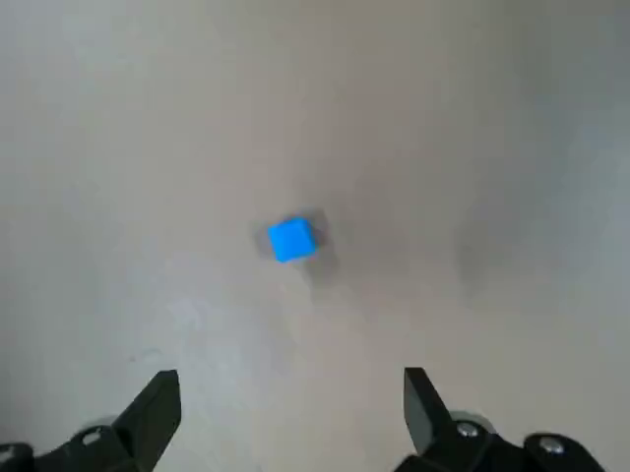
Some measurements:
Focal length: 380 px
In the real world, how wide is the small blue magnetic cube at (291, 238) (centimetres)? 2.3 centimetres
